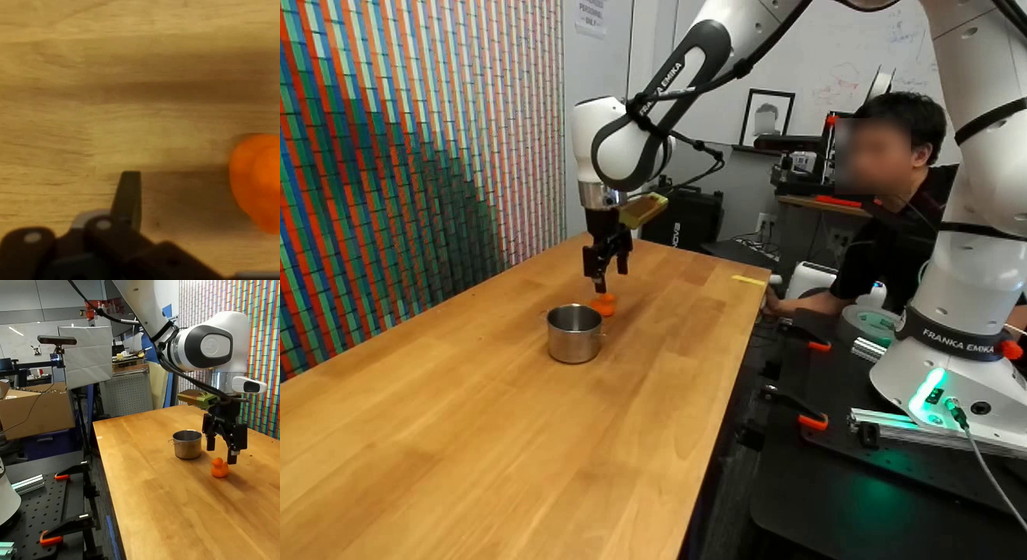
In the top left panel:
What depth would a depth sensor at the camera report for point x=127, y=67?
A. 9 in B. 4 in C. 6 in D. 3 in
A. 9 in
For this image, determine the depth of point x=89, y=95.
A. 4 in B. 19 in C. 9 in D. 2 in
C. 9 in
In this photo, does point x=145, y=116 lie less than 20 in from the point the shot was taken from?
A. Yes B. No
A. Yes
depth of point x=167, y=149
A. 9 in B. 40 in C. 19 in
A. 9 in
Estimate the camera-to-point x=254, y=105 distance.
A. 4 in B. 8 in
B. 8 in
